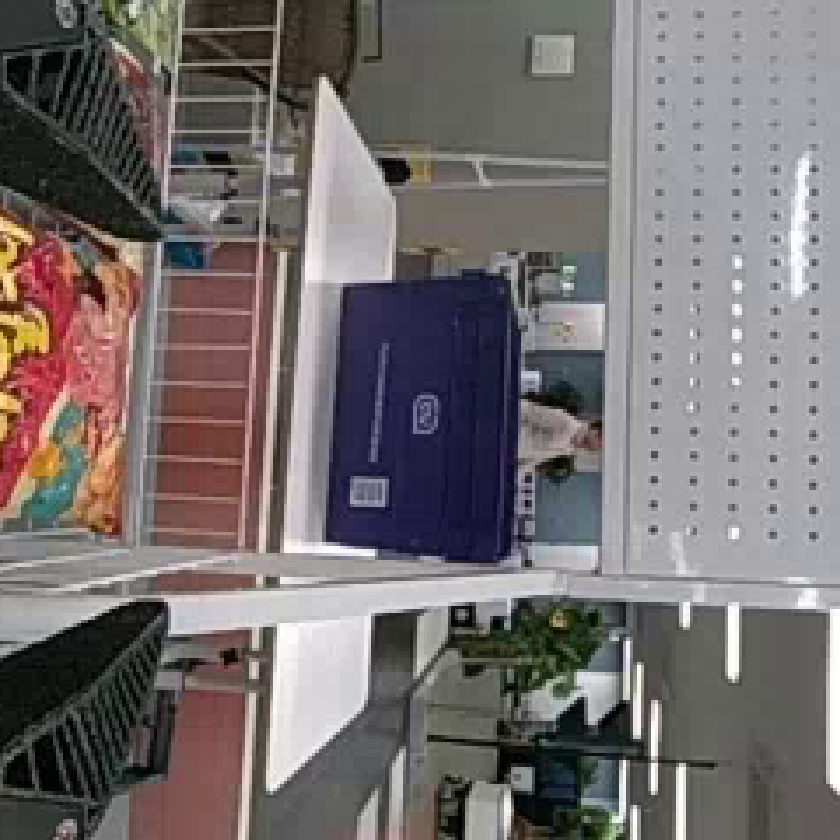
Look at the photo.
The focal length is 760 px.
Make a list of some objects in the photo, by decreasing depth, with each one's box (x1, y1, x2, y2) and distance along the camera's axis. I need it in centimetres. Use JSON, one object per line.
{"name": "green potted plant", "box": [458, 602, 606, 696], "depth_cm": 816.9}
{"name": "dark blue box", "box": [326, 273, 522, 564], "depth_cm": 139.6}

